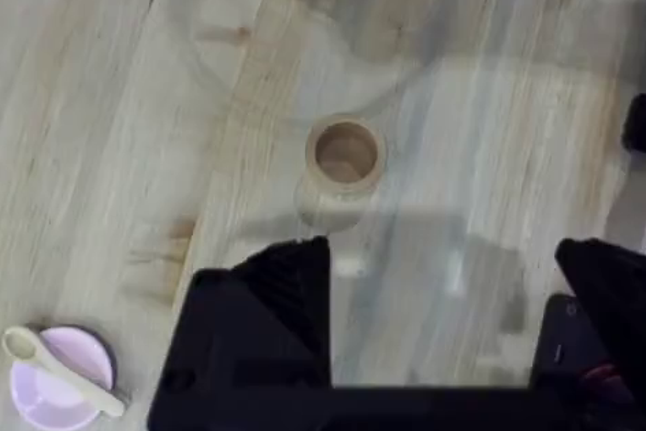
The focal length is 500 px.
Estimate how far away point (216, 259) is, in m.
0.40
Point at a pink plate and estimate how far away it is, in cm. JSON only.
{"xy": [54, 408], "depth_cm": 38.4}
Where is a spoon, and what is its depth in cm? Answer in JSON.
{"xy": [23, 345], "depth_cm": 37.9}
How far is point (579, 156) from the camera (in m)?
0.40
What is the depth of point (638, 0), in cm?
41.4
